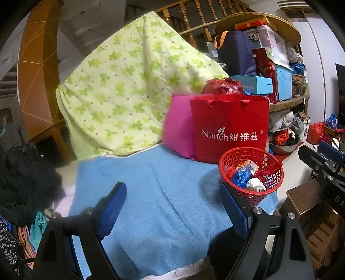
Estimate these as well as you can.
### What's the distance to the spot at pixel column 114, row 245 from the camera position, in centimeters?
About 32.5 cm

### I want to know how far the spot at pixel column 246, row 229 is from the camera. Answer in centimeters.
About 6.1 cm

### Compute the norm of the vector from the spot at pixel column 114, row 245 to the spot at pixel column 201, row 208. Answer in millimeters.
About 335 mm

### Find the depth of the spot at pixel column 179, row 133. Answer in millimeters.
About 730 mm

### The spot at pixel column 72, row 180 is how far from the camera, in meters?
About 0.708 m

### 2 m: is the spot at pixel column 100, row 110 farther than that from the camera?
No

